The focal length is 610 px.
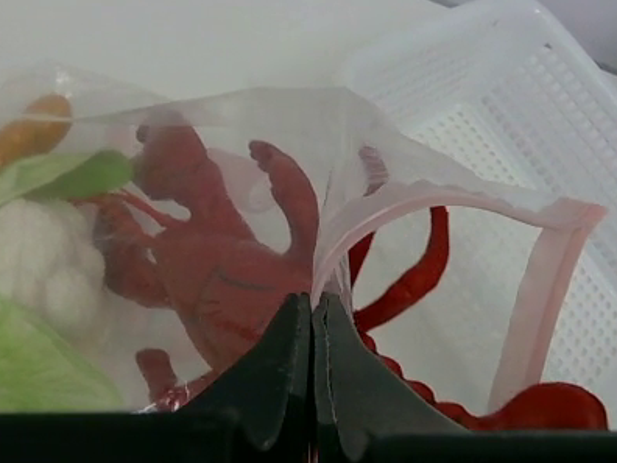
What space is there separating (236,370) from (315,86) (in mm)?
442

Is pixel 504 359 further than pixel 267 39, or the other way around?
pixel 267 39

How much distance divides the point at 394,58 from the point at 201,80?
15.0 cm

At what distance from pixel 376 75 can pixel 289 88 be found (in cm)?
10.8

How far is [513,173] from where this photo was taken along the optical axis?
22.13 inches

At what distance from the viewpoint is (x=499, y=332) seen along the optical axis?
1.560ft

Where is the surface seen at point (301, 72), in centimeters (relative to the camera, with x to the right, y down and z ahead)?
(-0.6, -13.5, 51.6)

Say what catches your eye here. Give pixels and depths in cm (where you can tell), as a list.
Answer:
- white-and-green vegetable (21, 278)
- white perforated tray (613, 167): 52.1 cm
- pink zip strip (535, 309)
- clear zip-top bag (36, 200)

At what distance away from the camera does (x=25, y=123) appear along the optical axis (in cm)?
38.4

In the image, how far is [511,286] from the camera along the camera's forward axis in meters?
0.502

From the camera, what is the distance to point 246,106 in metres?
0.467

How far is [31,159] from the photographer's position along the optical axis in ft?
1.185

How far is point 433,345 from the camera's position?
0.447 meters

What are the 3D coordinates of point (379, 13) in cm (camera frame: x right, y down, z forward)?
(6.9, -21.3, 59.4)

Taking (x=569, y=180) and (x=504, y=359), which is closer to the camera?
(x=504, y=359)

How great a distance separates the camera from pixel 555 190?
1.826ft

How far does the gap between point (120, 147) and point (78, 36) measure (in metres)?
0.104
